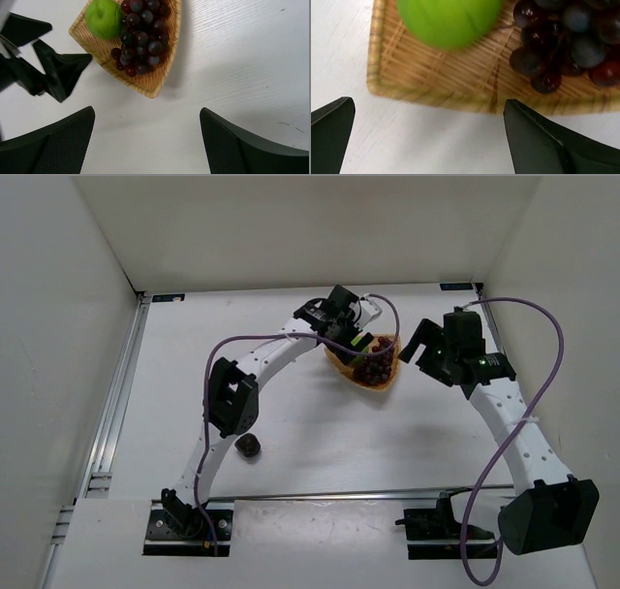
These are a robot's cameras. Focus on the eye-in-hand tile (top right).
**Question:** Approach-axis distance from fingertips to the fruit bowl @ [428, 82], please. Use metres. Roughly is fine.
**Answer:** 0.05

